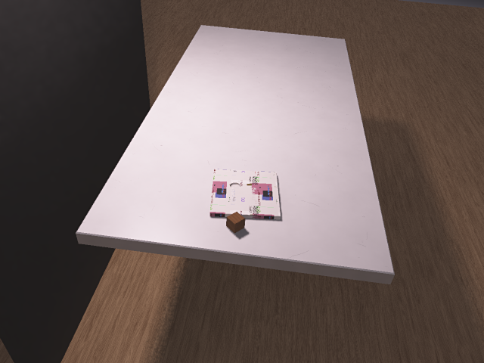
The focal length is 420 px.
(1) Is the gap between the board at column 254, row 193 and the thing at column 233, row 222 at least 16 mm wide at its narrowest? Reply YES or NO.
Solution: NO
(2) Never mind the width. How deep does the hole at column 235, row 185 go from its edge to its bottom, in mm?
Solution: 4
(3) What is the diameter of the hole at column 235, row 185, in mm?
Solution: 21
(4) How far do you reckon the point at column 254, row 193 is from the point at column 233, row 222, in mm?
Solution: 108
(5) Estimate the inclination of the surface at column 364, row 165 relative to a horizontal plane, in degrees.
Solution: 0
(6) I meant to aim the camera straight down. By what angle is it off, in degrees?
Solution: 51
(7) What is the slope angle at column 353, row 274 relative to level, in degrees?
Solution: 90
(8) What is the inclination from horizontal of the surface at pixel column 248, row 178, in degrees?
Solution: 0
